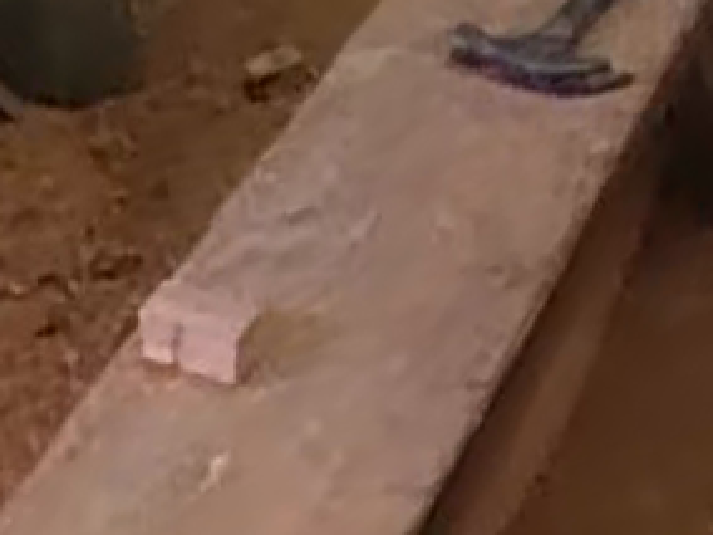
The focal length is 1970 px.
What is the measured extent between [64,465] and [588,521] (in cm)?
93.6

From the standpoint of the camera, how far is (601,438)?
1.937 meters

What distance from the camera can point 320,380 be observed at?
42.38 inches

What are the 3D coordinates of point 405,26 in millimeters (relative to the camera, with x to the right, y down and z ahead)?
(31, -157, 1294)

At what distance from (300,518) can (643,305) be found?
106.7cm

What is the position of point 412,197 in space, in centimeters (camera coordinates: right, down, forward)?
(3.4, -4.2, 119.7)

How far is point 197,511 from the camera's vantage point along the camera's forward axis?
3.325 ft

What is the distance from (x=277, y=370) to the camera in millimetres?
1073

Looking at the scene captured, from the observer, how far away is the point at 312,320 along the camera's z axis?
1.106 metres

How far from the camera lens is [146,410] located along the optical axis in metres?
1.053

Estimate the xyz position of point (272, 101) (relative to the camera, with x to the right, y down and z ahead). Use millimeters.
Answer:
(-89, -174, 2073)

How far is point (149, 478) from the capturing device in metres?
1.031

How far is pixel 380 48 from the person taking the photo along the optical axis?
127.7 centimetres

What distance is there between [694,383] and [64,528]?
3.732 ft

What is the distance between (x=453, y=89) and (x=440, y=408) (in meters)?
0.258

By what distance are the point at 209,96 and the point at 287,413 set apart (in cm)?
101.8

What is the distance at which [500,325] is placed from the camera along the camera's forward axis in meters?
1.114

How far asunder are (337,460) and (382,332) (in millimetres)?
95

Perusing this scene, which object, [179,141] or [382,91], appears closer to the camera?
[382,91]
